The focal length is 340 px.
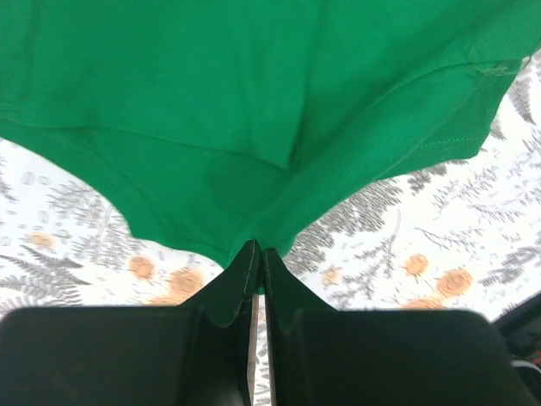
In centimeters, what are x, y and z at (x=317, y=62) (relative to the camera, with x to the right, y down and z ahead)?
(2.7, -8.1, 19.5)

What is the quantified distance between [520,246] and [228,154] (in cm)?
23.1

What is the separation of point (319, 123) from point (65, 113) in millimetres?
159

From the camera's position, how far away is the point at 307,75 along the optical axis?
0.647ft

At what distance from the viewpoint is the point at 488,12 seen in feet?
0.58

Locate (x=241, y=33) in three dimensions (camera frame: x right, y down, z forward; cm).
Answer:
(-1.6, -9.4, 18.7)

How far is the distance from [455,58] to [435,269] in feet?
0.53

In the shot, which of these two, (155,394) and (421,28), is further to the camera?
(421,28)

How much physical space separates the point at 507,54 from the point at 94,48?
8.92 inches

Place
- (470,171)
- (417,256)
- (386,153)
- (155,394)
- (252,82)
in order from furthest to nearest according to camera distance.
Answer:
(417,256) → (470,171) → (252,82) → (386,153) → (155,394)

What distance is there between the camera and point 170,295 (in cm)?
28.7

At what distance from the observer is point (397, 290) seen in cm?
28.0

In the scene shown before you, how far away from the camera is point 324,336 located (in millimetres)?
31

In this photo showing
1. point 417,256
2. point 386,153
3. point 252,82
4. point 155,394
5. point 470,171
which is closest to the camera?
point 155,394

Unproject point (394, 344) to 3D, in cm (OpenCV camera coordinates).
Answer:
(1.1, 1.3, 3.1)

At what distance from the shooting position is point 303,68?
194 mm

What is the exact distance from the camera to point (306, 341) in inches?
1.23

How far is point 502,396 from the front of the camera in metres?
0.03

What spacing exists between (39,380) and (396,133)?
0.558 feet

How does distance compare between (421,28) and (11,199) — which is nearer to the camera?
(421,28)

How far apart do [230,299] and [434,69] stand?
170 millimetres

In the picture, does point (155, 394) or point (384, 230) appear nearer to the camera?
point (155, 394)

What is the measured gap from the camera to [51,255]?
269 millimetres
